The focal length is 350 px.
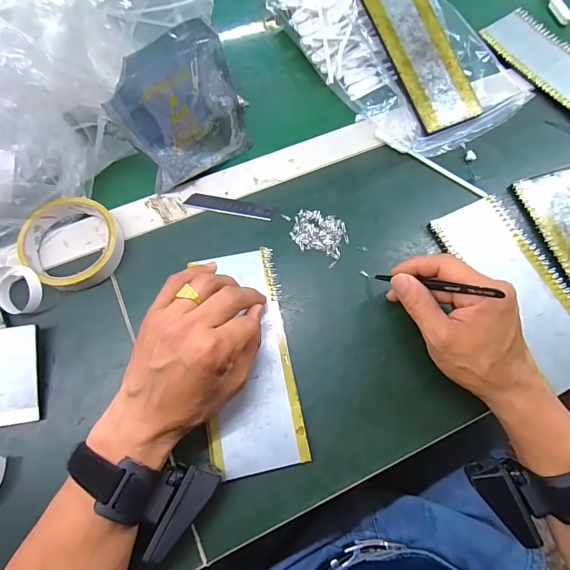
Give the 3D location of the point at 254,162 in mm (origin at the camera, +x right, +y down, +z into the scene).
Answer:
(-34, -138, 399)

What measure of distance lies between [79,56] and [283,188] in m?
0.210

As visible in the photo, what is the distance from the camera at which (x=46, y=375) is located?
32.4 cm

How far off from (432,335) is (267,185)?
0.758 feet

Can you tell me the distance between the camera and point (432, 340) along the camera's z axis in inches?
11.18

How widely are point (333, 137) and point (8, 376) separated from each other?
1.311 feet

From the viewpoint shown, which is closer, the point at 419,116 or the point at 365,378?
the point at 365,378

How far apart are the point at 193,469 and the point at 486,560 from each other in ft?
1.175

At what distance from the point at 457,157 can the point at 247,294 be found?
0.300 m

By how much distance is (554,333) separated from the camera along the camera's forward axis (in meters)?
0.340

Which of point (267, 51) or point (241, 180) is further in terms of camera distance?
point (267, 51)

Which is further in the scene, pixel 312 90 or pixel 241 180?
pixel 312 90

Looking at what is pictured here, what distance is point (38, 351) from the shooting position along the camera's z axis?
12.60 inches

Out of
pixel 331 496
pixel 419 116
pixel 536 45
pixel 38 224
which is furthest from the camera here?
pixel 536 45

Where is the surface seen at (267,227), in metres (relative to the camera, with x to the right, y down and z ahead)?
(-0.018, -0.062, 0.376)

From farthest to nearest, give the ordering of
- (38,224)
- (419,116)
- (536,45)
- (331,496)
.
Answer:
(536,45) → (419,116) → (38,224) → (331,496)

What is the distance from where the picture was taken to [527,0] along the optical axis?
0.498 meters

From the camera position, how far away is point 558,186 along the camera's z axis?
0.395 m

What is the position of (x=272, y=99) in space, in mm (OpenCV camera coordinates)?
(-15, -231, 438)

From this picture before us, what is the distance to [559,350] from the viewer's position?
335 mm

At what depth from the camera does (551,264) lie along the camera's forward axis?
36.1cm

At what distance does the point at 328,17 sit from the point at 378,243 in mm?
290

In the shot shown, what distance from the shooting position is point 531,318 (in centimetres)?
34.8
